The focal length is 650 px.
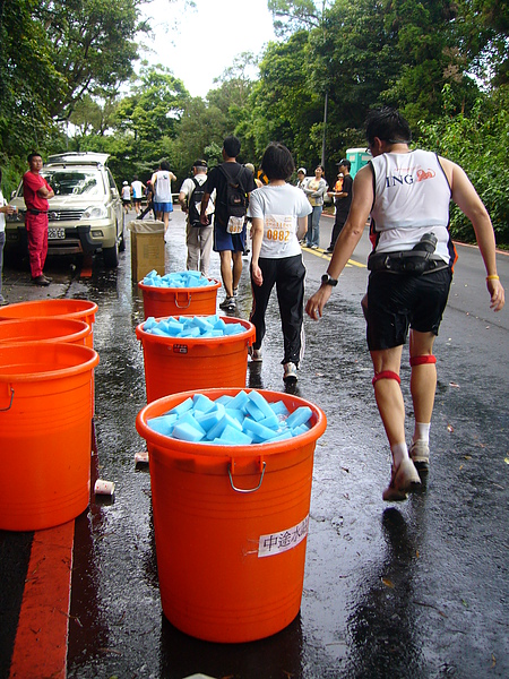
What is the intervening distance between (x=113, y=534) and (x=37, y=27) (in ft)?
55.1

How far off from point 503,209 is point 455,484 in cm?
1700

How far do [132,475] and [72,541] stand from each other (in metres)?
0.77

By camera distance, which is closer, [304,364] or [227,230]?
[304,364]

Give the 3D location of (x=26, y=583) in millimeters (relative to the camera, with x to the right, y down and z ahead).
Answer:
(-971, 1038, 2760)

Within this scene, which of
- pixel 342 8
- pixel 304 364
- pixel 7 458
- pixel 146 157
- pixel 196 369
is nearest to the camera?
pixel 7 458

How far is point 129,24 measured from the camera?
2633 cm

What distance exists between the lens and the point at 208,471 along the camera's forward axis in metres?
2.18

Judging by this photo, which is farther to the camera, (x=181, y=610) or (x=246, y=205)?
(x=246, y=205)

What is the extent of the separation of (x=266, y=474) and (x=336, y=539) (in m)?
1.15

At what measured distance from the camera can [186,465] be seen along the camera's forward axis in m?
2.21

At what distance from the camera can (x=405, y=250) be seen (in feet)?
11.1

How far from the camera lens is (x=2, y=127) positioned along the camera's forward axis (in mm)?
14320

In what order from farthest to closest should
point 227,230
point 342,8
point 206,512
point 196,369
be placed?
point 342,8, point 227,230, point 196,369, point 206,512

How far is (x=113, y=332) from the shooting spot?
24.3ft

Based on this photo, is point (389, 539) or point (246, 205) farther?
point (246, 205)

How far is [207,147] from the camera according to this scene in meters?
60.8

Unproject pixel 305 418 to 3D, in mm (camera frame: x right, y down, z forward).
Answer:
(203, 310, 2555)

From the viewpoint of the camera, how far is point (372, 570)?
290 centimetres

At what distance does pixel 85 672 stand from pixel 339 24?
41764 mm

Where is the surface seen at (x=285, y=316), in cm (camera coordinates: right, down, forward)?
(27, -20, 563)

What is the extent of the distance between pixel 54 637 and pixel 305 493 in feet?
3.54

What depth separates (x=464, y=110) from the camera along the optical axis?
31875mm
